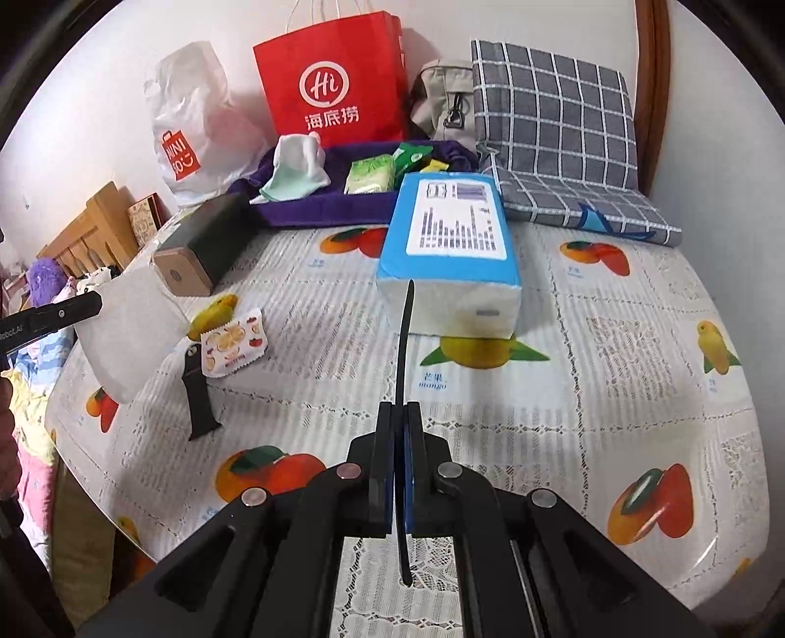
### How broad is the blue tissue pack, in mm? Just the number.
88

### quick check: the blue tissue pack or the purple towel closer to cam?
blue tissue pack

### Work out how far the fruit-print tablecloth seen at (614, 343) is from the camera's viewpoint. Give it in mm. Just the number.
192

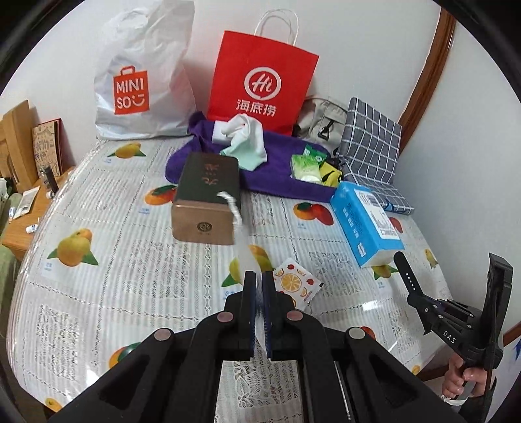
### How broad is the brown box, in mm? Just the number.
75

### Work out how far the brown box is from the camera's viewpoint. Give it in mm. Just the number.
219

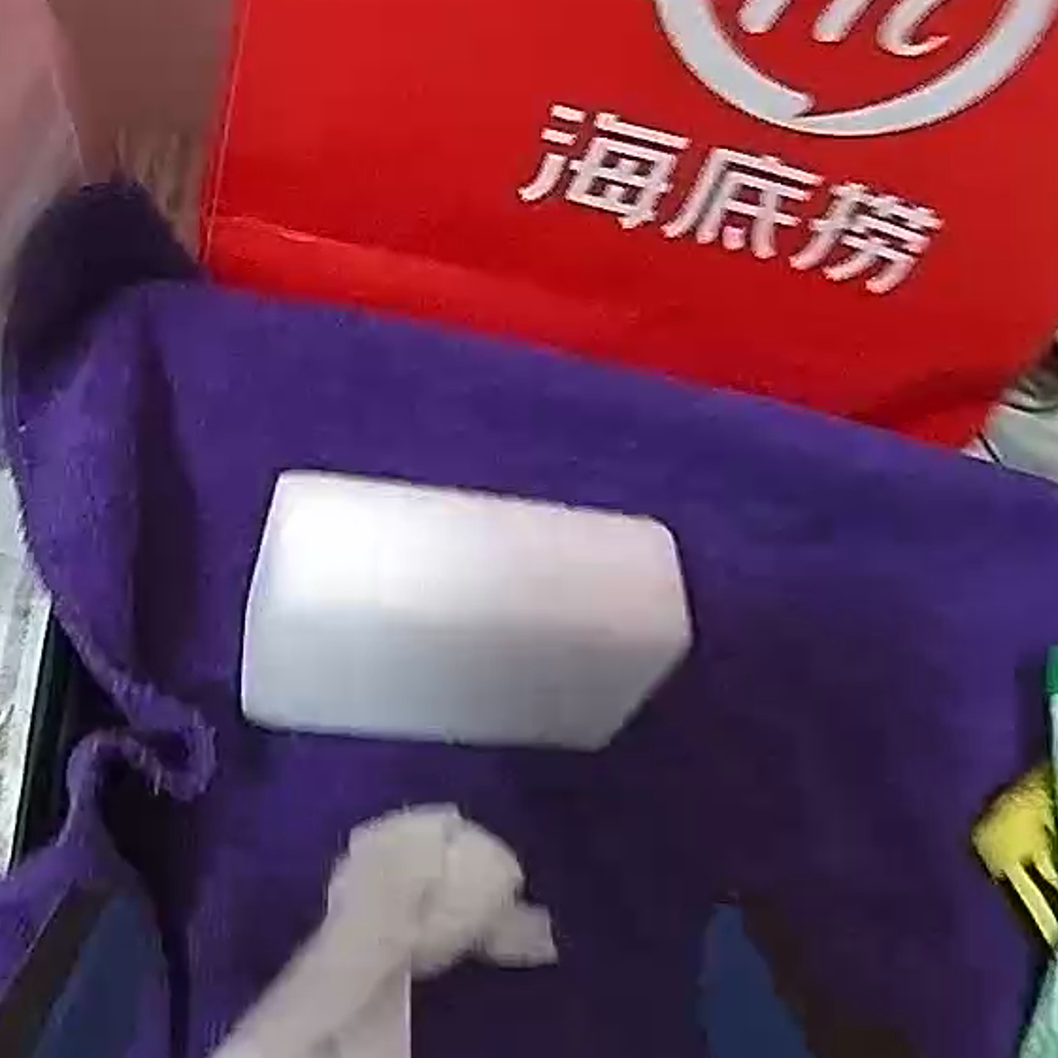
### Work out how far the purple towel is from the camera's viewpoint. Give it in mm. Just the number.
301

